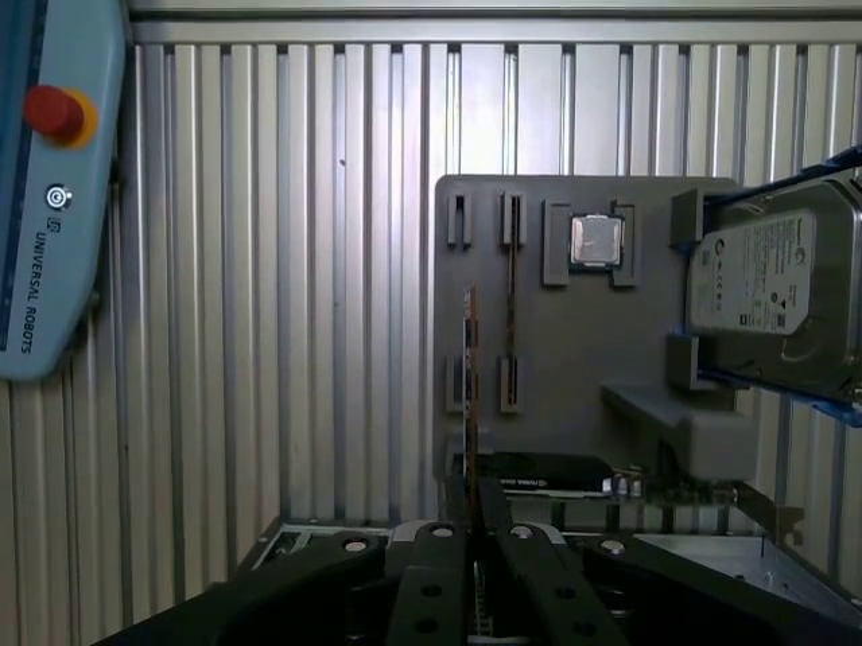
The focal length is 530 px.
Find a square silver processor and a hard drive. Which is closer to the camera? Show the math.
Square silver processor: at (597, 234), depth: about 35.0 cm
Hard drive: at (773, 265), depth: about 26.8 cm
Compare the depths: 26.8 < 35.0
Closer to the camera: hard drive
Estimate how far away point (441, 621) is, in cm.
8.0
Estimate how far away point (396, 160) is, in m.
0.367
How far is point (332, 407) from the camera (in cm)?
37.8
